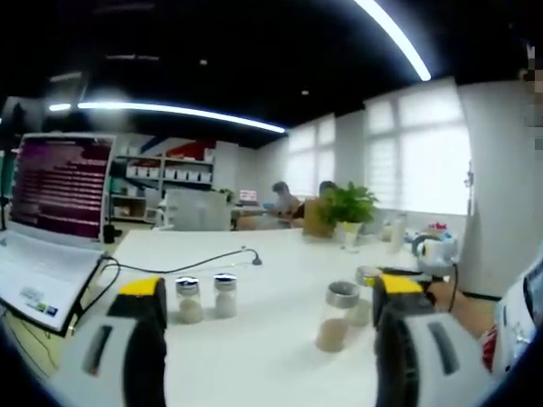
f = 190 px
Would you say pixel [310, 202] is behind pixel [155, 202], depth-wise, from the camera's view?

no

Would pixel [159, 223] be farther from the viewpoint than pixel [239, 205]?

no

What's the camera's distance to pixel [289, 125]? Answer in a sentence.

The depth is 4.38 meters.

For this image, determine the depth of pixel [144, 95]. Answer in a sentence.

Its depth is about 2.57 meters.

How far from the camera would you say pixel [361, 193] is? Tell me briefly.

Around 1.04 meters.

I need the actual distance from pixel [144, 95] to pixel [310, 202], not the on-screen one. Tell me briefly.

Looks like 3.62 meters.

Tell me the distance between pixel [159, 223] and pixel [361, 193]. Answer in a sentence.

The distance is about 2.54 meters.

dist pixel [239, 205] to pixel [155, 202]? Tell me briefly.

Roughly 1.80 meters.

